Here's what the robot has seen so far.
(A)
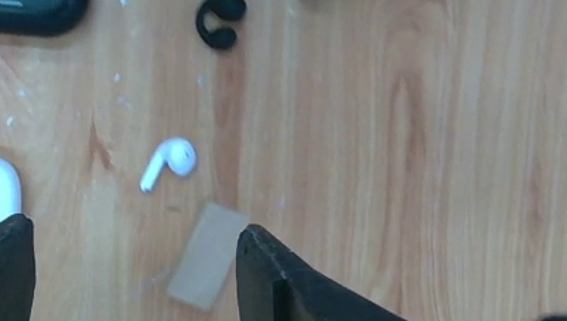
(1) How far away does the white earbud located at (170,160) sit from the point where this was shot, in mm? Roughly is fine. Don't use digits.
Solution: Two hundred eighty-five millimetres.
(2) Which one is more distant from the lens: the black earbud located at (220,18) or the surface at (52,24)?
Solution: The black earbud located at (220,18).
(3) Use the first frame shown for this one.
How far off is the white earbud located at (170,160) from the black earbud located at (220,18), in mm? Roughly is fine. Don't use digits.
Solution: Seventy-two millimetres.
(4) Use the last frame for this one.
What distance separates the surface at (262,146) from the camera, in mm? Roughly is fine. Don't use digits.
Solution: Three hundred nine millimetres.
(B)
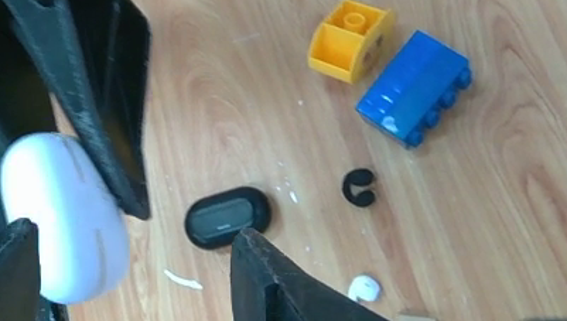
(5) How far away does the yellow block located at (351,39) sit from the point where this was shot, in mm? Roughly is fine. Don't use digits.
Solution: Four hundred ten millimetres.
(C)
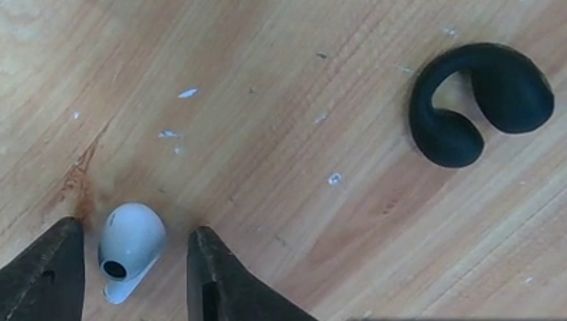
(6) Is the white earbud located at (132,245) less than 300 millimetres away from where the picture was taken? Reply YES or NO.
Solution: YES.
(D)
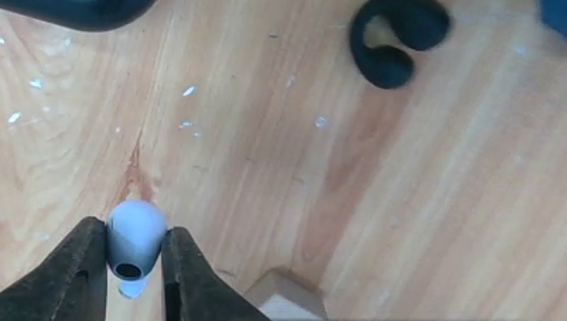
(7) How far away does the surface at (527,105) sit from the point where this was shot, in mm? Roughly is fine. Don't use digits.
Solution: One hundred ninety-two millimetres.
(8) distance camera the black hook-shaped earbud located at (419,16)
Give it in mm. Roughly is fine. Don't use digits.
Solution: One hundred sixty-one millimetres.
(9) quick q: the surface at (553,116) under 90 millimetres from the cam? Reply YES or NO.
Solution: NO.
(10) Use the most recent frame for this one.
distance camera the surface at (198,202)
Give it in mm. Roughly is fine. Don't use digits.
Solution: One hundred ninety-eight millimetres.
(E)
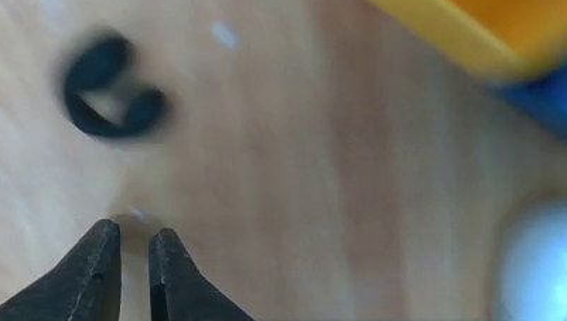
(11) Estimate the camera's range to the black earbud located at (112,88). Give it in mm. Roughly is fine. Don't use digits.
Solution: One hundred thirty-seven millimetres.
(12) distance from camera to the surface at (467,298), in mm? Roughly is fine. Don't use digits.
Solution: One hundred sixty-three millimetres.
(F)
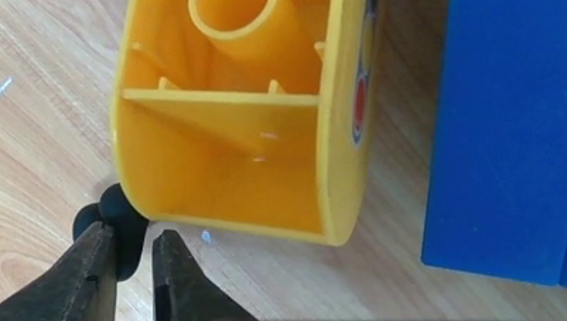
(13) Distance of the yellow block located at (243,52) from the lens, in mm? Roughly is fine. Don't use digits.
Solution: Eighty-nine millimetres.
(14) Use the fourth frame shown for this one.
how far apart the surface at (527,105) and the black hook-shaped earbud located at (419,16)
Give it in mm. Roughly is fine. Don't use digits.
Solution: Fifty-one millimetres.
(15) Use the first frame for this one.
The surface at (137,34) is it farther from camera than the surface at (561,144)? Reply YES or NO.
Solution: NO.
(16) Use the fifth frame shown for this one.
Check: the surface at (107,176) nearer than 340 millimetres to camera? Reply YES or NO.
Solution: YES.
